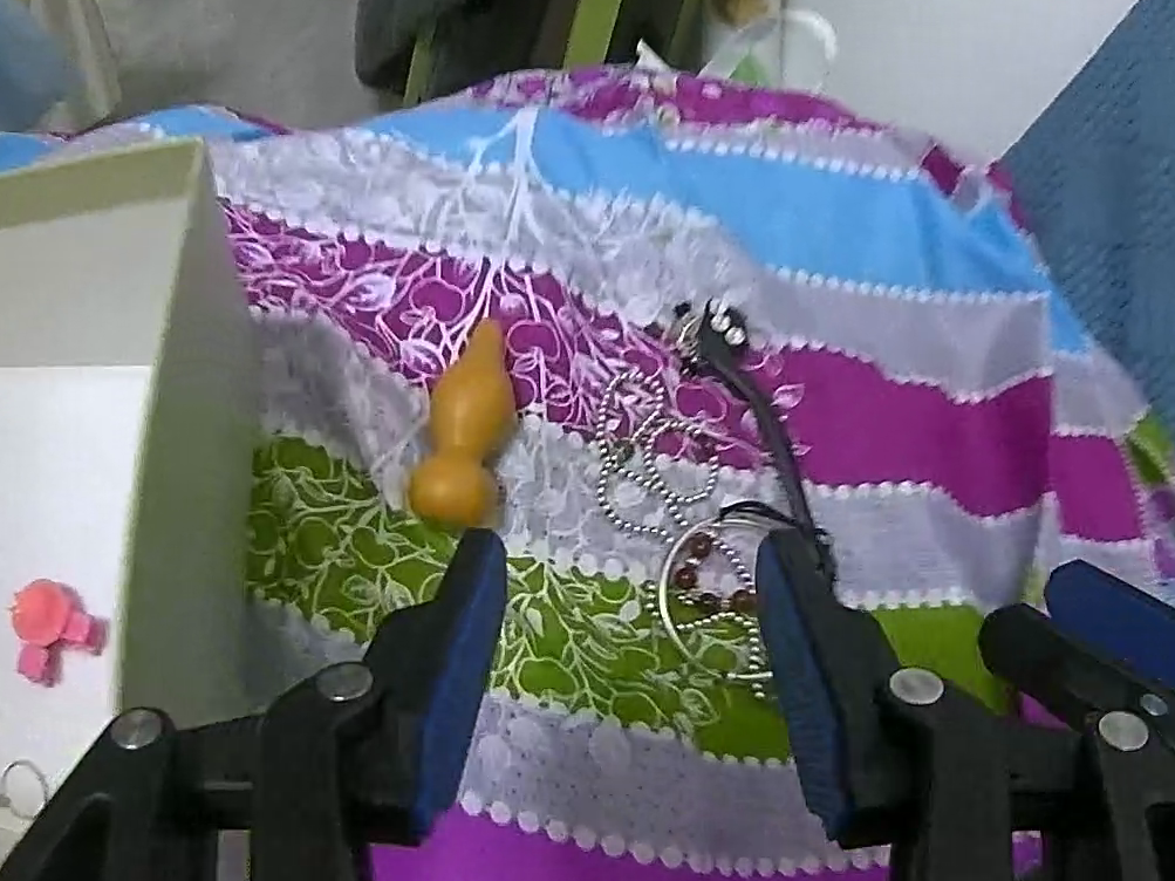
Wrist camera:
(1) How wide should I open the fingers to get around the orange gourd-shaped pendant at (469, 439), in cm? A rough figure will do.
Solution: Something like 3 centimeters.
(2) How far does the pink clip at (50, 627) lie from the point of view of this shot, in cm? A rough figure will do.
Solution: Looks like 16 centimeters.
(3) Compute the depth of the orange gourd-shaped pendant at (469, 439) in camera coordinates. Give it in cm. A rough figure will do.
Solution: I'd estimate 23 centimeters.
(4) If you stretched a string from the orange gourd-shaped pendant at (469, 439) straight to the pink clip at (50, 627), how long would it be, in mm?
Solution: ~159 millimeters
